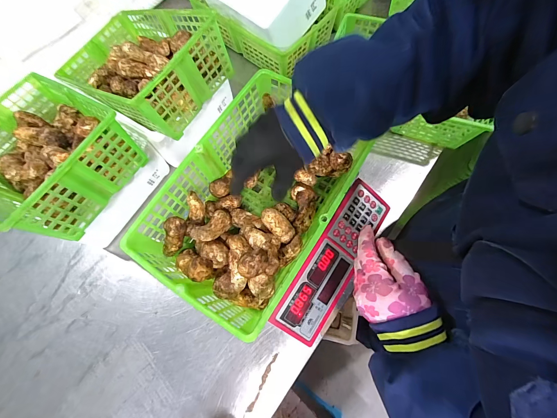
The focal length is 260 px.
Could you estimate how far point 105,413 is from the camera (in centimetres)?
44.9

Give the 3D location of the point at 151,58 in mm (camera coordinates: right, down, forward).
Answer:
(-233, -275, 473)

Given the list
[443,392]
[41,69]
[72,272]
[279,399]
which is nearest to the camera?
[443,392]

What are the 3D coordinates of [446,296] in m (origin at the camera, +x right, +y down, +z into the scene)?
(0.209, 0.110, 0.329)

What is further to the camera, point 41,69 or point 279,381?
point 41,69

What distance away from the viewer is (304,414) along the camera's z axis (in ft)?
2.248

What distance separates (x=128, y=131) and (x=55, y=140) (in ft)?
0.389

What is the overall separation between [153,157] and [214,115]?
17.1 cm

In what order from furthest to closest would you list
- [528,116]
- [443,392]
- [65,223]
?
[65,223] > [443,392] > [528,116]

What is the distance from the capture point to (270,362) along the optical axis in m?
0.464

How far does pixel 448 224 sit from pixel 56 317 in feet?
2.352

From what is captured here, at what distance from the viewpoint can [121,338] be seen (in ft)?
1.600

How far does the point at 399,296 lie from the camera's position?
0.266 meters

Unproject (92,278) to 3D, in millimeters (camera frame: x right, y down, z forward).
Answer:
(-381, 143, 525)

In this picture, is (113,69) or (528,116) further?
(113,69)

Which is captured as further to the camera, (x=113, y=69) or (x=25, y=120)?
(x=113, y=69)

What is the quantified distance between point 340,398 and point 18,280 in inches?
44.84

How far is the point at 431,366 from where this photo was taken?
9.17 inches

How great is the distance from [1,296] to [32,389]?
195 mm

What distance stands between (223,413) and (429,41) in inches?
23.49

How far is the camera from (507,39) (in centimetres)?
22.1

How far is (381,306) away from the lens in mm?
271

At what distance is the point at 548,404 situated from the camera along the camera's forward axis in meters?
0.136
